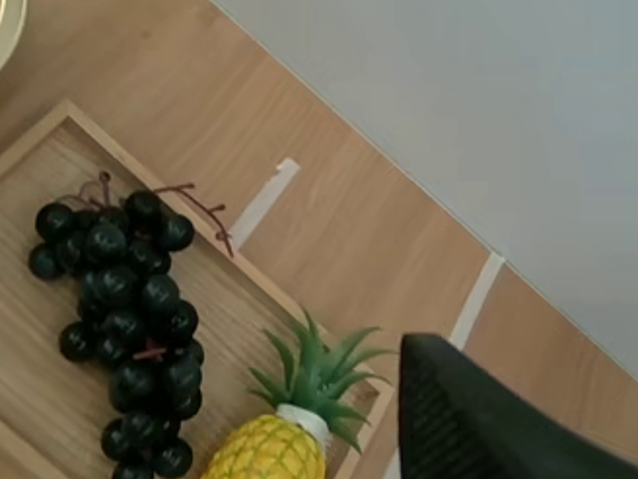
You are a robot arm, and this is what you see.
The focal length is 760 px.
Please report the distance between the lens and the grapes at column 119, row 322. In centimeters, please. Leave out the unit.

36.3

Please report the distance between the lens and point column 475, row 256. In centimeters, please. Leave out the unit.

56.0

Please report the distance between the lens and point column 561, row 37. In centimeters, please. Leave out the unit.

41.0

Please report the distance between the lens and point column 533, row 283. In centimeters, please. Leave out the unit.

57.4

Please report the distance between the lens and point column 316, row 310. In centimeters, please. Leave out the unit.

48.5

